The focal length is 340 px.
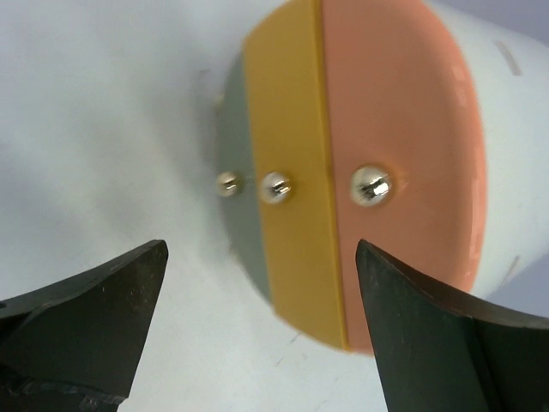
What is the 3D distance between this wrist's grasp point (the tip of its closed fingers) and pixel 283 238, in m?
0.089

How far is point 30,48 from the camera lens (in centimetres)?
25.3

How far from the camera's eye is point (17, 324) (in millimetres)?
65

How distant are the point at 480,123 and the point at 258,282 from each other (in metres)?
0.214

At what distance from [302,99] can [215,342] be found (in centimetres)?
27.0

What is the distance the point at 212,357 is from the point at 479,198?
30.7cm

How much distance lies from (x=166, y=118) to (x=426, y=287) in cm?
28.3

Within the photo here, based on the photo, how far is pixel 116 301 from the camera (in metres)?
0.104

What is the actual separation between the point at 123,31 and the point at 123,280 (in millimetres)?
265

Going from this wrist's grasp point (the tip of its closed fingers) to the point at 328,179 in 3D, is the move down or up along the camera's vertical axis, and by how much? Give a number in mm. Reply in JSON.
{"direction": "up", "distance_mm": 34}

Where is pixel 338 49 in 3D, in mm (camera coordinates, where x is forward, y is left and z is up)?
(169, -32, 82)

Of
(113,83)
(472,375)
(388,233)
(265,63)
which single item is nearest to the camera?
(472,375)

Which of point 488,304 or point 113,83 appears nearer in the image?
point 488,304

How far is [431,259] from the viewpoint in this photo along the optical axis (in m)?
0.147

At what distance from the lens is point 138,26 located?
295 mm

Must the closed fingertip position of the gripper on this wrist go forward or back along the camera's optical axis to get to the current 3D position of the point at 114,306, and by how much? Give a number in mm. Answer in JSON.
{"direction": "back", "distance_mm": 46}

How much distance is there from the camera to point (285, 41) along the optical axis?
200mm

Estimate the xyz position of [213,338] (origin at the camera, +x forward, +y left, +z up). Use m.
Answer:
(0.351, 0.065, -0.134)

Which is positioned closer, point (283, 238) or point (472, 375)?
point (472, 375)

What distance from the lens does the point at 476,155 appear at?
0.133m

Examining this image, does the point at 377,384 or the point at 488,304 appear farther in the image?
the point at 377,384

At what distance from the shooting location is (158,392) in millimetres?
321

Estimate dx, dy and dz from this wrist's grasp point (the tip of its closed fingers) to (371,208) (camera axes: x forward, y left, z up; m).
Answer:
(0.017, -0.055, 0.018)

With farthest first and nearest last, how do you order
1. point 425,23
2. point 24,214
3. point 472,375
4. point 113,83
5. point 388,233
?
point 113,83
point 24,214
point 388,233
point 425,23
point 472,375

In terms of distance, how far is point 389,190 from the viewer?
157mm

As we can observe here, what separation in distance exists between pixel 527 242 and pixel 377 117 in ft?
0.378

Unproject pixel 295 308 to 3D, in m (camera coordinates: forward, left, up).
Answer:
(0.248, -0.015, -0.072)
